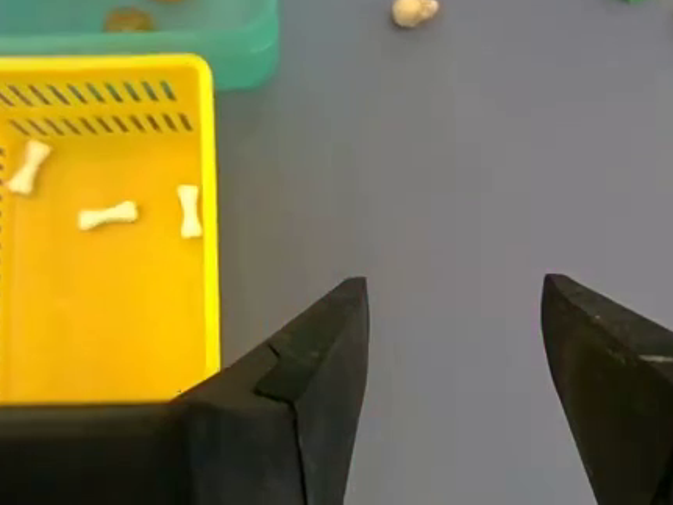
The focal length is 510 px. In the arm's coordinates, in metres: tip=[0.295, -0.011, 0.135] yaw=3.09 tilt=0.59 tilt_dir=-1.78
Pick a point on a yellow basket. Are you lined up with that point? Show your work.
Yellow basket: at (64, 315)
Going straight down, the gripper lands at: (395, 324)
Error right in the image ≈ -0.148 m
Error up in the image ≈ 0.003 m
Image right, in the arm's axes = (cos(yaw), sin(yaw)) = (cos(3.09), sin(3.09)) = (-0.999, 0.052)
Image up, in the arm's axes = (-sin(yaw), cos(yaw)) = (-0.052, -0.999)
Move = error right × image right + error up × image up = -0.148 × (-0.999, 0.052) + 0.003 × (-0.052, -0.999) = (0.148, -0.011) m
Target = tip + move = (0.295, -0.011) + (0.148, -0.011) = (0.443, -0.022) m
Distance to move = √(0.148² + (-0.011)²) = 0.148 m
Lined up (within 0.02 m)? 0.148 ≥ 0.02, so no
